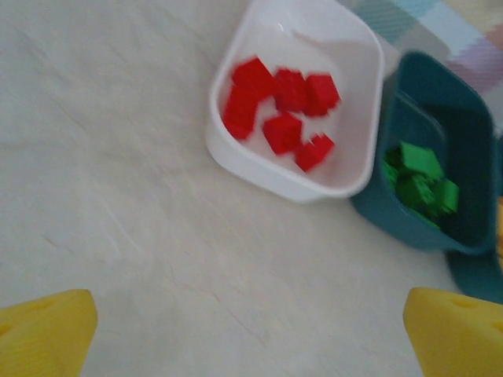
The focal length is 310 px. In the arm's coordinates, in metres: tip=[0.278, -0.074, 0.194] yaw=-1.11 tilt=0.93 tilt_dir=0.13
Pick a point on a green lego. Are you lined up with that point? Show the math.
Green lego: pixel (414, 192)
Spot straight below the gripper: (157, 315)
Gap right in the picture ~ 0.276 m
Gap up in the picture ~ 0.135 m
Picture right, in the arm's axes = (cos(yaw), sin(yaw)) = (cos(-1.11), sin(-1.11)) = (0.445, -0.896)
Picture up, in the arm's axes = (-sin(yaw), cos(yaw)) = (0.896, 0.445)
Move = gap right * picture right + gap up * picture up = 0.276 * (0.445, -0.896) + 0.135 * (0.896, 0.445) = (0.244, -0.187) m
Goal = tip + move = (0.278, -0.074) + (0.244, -0.187) = (0.522, -0.261) m
Distance to move = sqrt(0.244**2 + (-0.187)**2) = 0.307 m
Lined up (within 0.02 m)? 0.307 >= 0.02, so no
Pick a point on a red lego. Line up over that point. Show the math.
Red lego: pixel (281, 129)
Spot straight below the gripper: (157, 315)
Gap right in the picture ~ 0.100 m
Gap up in the picture ~ 0.177 m
Picture right, in the arm's axes = (cos(yaw), sin(yaw)) = (cos(-1.11), sin(-1.11)) = (0.445, -0.896)
Picture up, in the arm's axes = (-sin(yaw), cos(yaw)) = (0.896, 0.445)
Move = gap right * picture right + gap up * picture up = 0.100 * (0.445, -0.896) + 0.177 * (0.896, 0.445) = (0.203, -0.011) m
Goal = tip + move = (0.278, -0.074) + (0.203, -0.011) = (0.481, -0.085) m
Distance to move = sqrt(0.203**2 + (-0.011)**2) = 0.203 m
Lined up before the move (within 0.02 m)? 0.203 >= 0.02, so no
